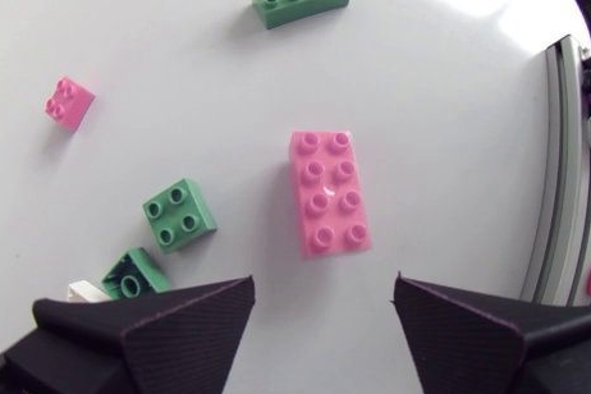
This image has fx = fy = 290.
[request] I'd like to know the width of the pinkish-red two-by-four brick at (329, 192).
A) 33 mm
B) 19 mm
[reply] A
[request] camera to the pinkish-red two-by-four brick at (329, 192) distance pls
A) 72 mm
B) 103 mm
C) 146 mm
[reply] C
